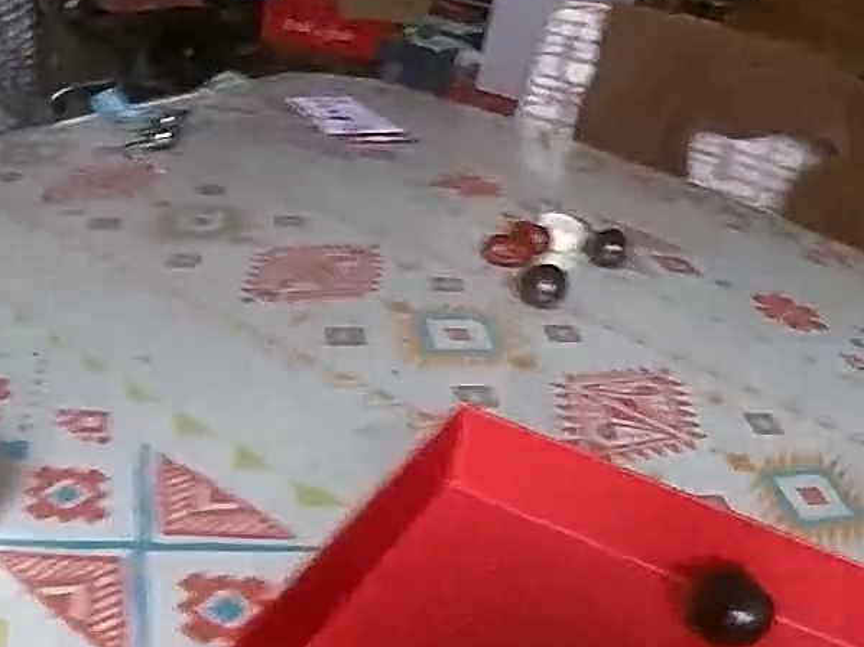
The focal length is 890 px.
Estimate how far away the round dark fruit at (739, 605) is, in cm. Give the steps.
True size ≈ 2.8 cm
Edges: (685, 605), (773, 605)
Size in the image = 773 − 685 = 88 px
Distance from the camera = focal length × true size / size in the image = 890 × 2.8 / 88 = 28.3 cm
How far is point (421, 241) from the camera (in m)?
0.508
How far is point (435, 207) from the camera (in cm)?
56.3
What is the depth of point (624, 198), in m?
0.676
